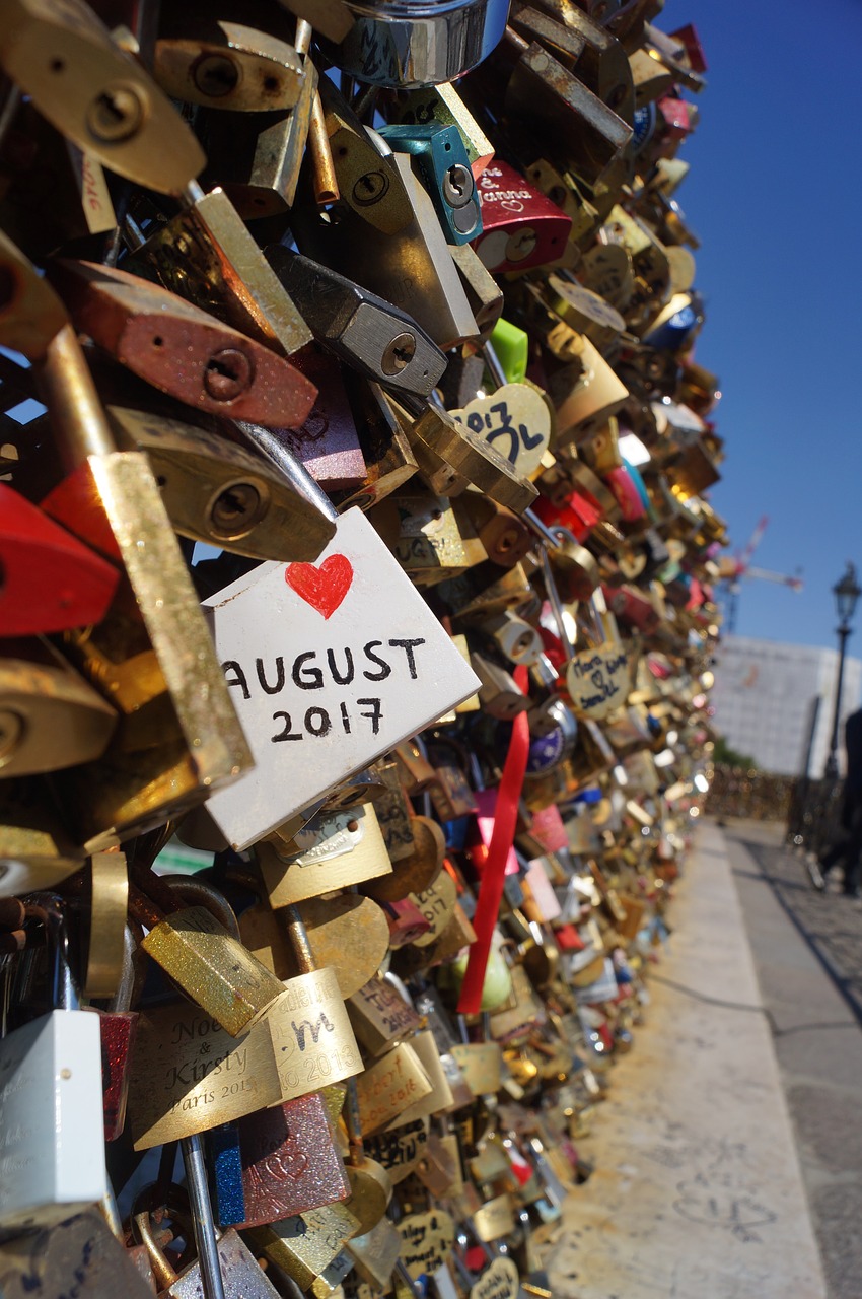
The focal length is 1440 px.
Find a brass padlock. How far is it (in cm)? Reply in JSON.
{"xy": [186, 337], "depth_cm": 25.8}
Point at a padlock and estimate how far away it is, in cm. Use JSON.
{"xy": [328, 673], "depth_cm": 32.7}
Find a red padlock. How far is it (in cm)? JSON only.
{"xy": [517, 222], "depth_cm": 41.0}
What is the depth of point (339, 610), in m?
0.330
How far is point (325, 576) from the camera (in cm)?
33.1
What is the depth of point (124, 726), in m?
0.245
